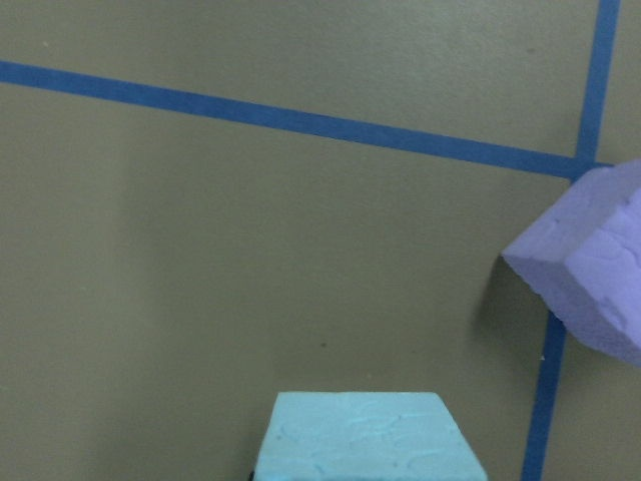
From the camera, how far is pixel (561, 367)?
about 22.4cm
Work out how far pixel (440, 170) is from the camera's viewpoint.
about 22.2cm
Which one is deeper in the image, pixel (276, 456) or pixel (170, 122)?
pixel (170, 122)
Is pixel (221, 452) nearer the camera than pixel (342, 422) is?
no
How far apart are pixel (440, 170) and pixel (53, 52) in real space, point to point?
about 19.3cm
